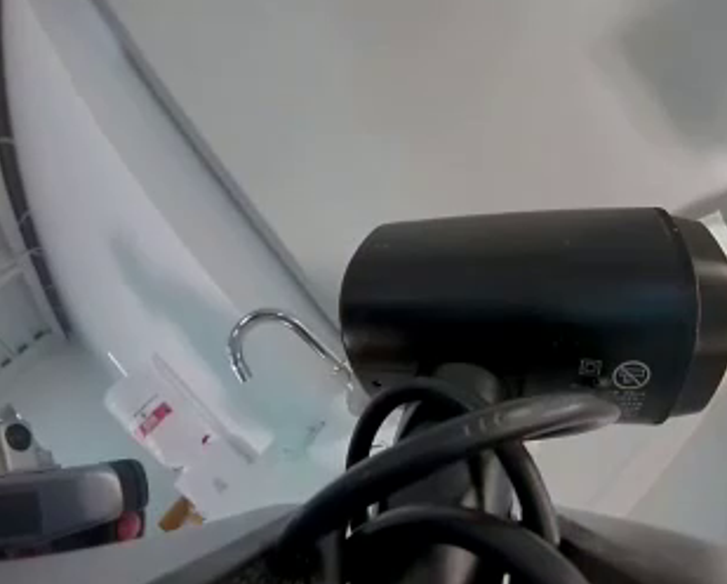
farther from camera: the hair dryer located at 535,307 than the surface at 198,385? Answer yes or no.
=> no
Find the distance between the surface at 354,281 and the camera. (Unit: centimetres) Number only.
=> 11.7
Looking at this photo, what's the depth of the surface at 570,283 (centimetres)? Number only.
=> 9.2
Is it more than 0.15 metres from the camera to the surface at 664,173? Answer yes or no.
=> yes
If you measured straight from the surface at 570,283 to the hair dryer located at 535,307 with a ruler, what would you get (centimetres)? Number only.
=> 1.3
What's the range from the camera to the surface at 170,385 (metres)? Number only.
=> 1.407
